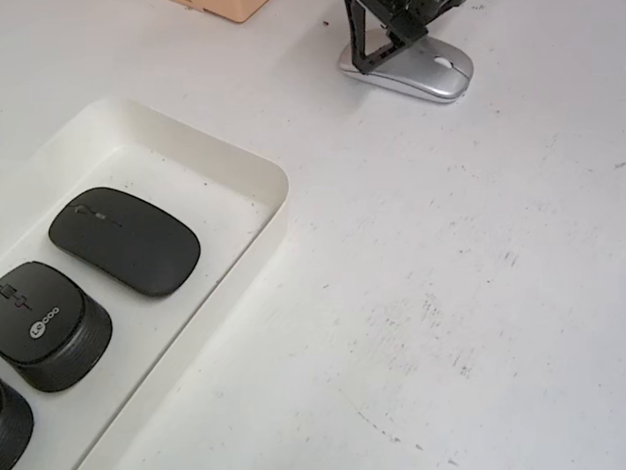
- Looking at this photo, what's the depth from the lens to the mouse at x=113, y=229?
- 401 mm, roughly.
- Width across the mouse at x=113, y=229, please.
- 55 mm or so.
